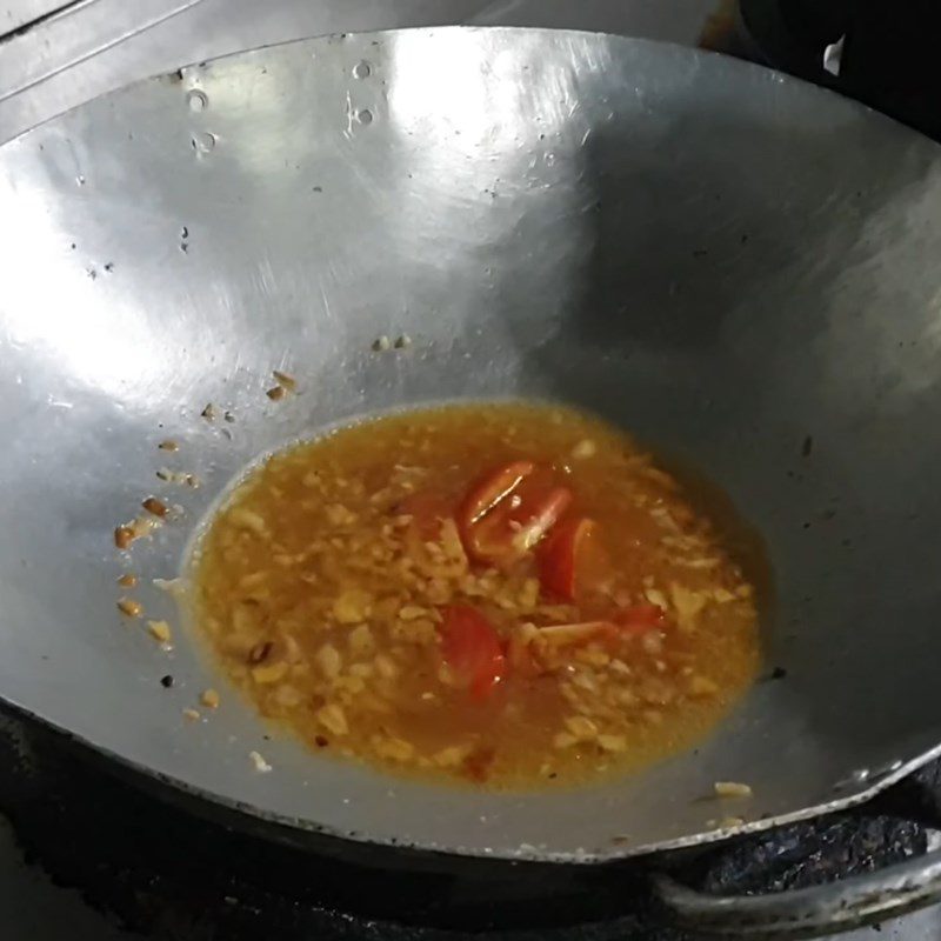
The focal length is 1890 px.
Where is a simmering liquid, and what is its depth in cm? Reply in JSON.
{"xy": [475, 596], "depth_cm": 65.9}
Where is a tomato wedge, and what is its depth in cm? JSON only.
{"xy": [509, 513], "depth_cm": 69.5}
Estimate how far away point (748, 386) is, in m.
0.719
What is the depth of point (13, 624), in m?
0.588
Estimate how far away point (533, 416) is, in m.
0.740
